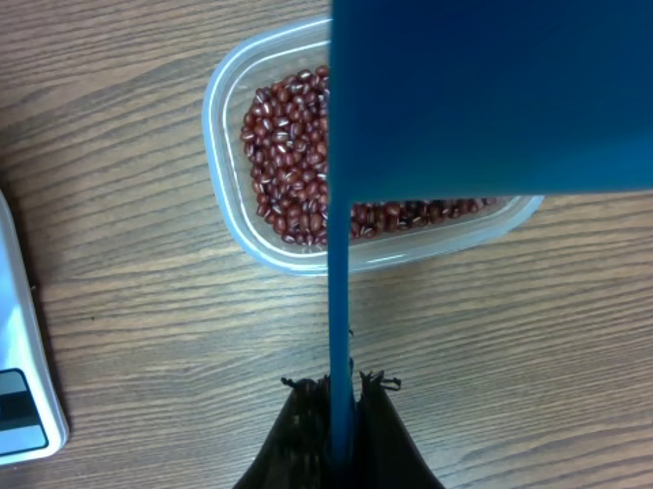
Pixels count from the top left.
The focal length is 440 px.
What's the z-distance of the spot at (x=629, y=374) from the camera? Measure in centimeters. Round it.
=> Around 28 centimeters
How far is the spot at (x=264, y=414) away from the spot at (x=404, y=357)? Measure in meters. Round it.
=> Around 0.10 meters
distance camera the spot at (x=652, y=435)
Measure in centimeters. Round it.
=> Around 28 centimeters
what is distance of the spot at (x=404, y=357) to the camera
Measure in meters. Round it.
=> Around 0.28 meters
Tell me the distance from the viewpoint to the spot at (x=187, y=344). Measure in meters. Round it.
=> Around 0.29 meters
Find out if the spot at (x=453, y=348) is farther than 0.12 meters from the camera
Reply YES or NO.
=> YES
